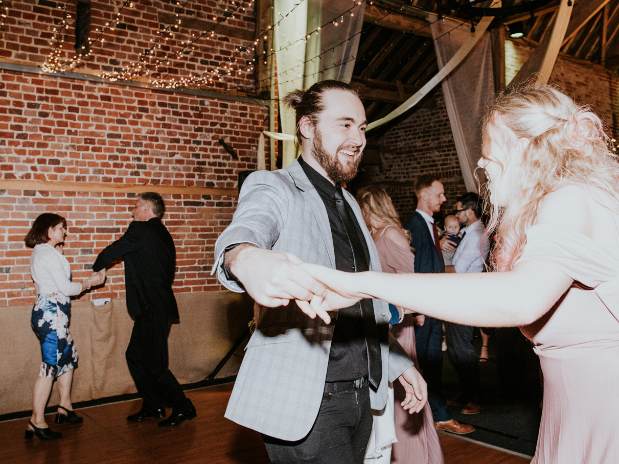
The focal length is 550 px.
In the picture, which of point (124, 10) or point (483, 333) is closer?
point (124, 10)

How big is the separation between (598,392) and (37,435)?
4.29 meters

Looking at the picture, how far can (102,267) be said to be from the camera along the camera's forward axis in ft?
15.1

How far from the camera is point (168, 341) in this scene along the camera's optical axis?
5430 millimetres

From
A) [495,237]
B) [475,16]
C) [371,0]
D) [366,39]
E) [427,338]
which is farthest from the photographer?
[366,39]

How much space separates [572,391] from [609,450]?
0.38 ft

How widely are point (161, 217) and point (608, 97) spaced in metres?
9.38

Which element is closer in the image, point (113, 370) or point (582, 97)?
point (113, 370)

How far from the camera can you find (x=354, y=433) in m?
1.61

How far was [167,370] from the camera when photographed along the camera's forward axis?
15.0ft

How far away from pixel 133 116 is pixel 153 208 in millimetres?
1214

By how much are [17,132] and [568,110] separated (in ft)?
16.1

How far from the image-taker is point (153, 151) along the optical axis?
216 inches

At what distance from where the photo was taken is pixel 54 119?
5024 millimetres

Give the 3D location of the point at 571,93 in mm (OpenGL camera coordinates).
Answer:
(4763, 2526, -9613)

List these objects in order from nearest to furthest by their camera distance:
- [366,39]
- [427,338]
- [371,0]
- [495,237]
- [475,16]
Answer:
[495,237] → [427,338] → [475,16] → [371,0] → [366,39]

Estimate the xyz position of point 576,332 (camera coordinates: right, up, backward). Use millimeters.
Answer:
(509, -192, -1028)

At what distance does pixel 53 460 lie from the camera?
3852mm

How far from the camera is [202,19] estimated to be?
5692 mm

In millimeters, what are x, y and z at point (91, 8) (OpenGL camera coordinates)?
(-2052, 2112, -5176)

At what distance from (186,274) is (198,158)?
3.93ft

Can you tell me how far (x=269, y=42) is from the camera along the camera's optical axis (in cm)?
590
